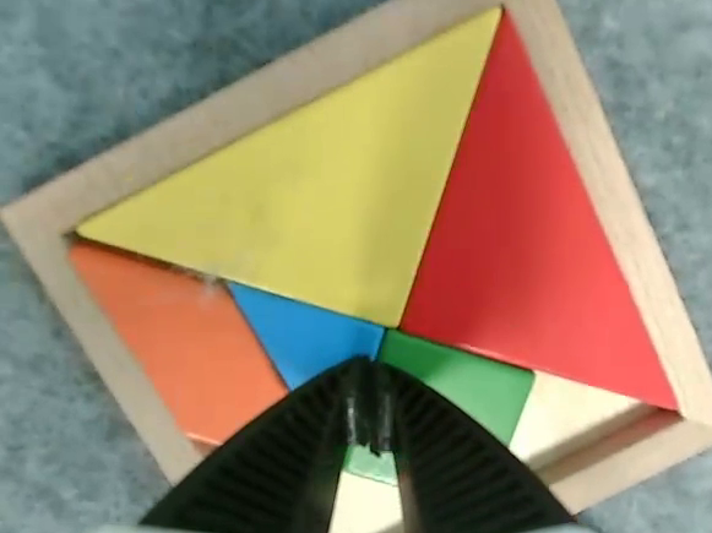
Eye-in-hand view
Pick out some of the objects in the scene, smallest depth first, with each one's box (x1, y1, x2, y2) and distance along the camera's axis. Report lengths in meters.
- yellow triangle block: [77, 9, 500, 326]; 0.113 m
- orange parallelogram block: [70, 243, 287, 445]; 0.118 m
- red triangle block: [401, 15, 676, 409]; 0.118 m
- blue triangle block: [228, 283, 384, 390]; 0.118 m
- green square block: [346, 331, 534, 484]; 0.122 m

